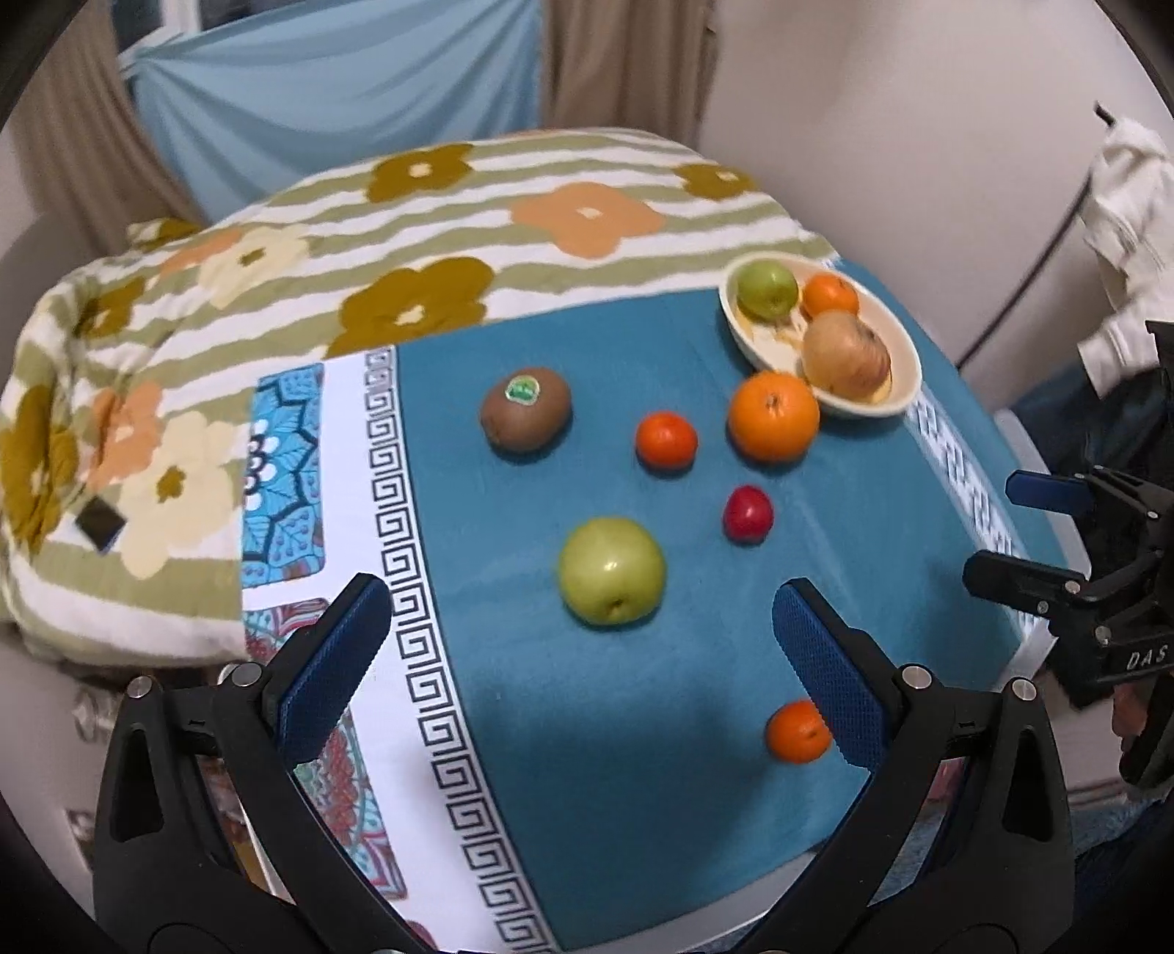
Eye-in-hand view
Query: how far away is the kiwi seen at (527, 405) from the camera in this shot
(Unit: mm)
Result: Approximately 264 millimetres.
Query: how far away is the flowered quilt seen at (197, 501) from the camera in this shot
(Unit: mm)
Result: Approximately 412 millimetres.
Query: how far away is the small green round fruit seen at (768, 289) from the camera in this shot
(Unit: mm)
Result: Approximately 337 millimetres.
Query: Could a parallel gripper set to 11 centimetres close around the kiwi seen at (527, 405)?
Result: yes
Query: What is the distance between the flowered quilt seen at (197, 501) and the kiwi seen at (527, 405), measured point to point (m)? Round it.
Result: Close to 0.49 metres.
